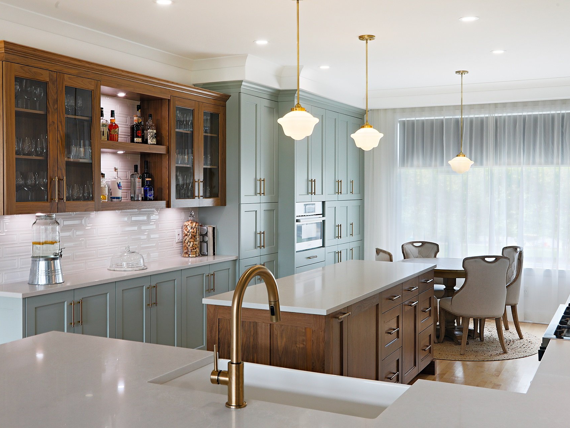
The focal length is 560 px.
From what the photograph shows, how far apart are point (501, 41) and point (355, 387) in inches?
151

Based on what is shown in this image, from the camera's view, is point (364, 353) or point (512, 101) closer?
point (364, 353)

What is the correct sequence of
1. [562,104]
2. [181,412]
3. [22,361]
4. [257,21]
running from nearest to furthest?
1. [181,412]
2. [22,361]
3. [257,21]
4. [562,104]

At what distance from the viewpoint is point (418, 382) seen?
5.44ft

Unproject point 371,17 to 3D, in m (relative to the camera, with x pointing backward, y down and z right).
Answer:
(-3.95, -1.38, 0.61)

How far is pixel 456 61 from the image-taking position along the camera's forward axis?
5361 millimetres

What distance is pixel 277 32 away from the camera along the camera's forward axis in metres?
4.31

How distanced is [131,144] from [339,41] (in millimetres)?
1880

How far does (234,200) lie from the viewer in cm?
523

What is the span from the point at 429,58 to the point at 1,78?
364 centimetres

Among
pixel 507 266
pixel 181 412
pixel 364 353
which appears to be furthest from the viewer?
pixel 507 266

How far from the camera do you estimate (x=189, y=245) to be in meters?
5.13

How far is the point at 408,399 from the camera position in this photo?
147 cm

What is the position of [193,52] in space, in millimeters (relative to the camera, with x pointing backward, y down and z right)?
(-4971, -1432, -818)

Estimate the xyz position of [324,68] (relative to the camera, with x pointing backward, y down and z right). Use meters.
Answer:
(-5.64, -1.46, 0.40)

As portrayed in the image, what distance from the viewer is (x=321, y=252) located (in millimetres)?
6379

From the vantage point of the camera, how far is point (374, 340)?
129 inches

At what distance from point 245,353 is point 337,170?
425cm

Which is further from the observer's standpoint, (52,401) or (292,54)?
(292,54)

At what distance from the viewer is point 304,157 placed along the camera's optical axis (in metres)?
5.93

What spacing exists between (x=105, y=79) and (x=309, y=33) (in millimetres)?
1581

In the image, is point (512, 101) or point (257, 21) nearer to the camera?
point (257, 21)

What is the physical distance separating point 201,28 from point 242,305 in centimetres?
240
